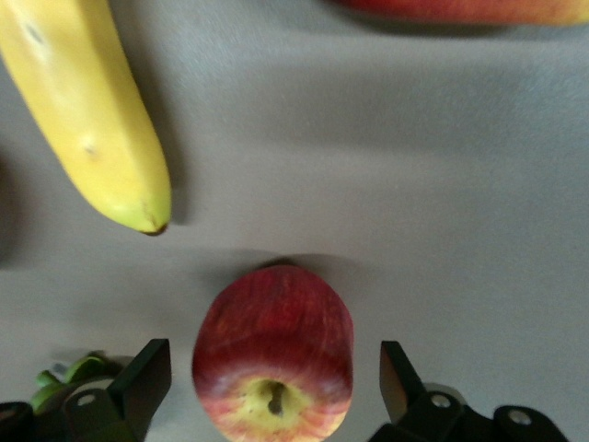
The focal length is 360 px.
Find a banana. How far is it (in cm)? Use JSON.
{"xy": [86, 110], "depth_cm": 12.4}
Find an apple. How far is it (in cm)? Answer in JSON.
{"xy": [274, 354], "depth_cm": 12.6}
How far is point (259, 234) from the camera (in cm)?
17.7
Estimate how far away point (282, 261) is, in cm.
18.2
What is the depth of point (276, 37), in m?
0.144
